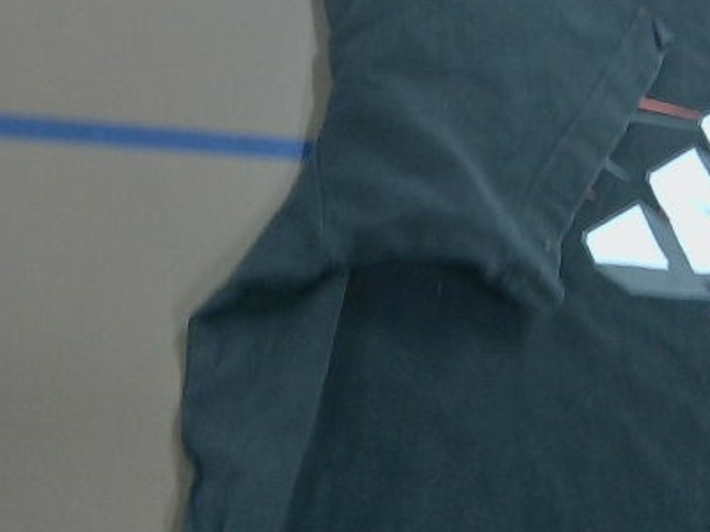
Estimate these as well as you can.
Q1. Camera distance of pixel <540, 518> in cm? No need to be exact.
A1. 31 cm

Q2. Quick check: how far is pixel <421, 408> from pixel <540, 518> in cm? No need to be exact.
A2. 6 cm

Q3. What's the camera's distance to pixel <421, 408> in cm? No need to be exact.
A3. 31 cm

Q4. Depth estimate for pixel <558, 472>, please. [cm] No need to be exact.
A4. 32 cm

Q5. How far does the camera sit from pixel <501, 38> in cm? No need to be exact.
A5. 39 cm

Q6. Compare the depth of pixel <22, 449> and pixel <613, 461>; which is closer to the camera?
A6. pixel <22, 449>

